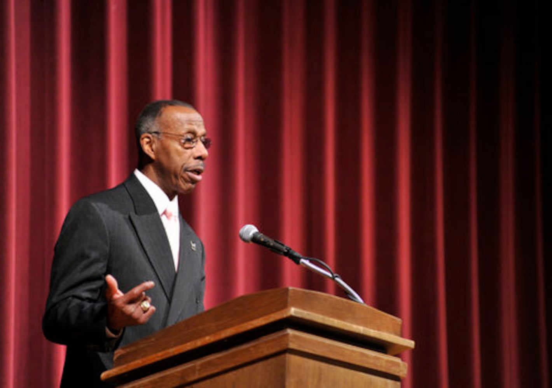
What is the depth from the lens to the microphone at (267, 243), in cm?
571.9
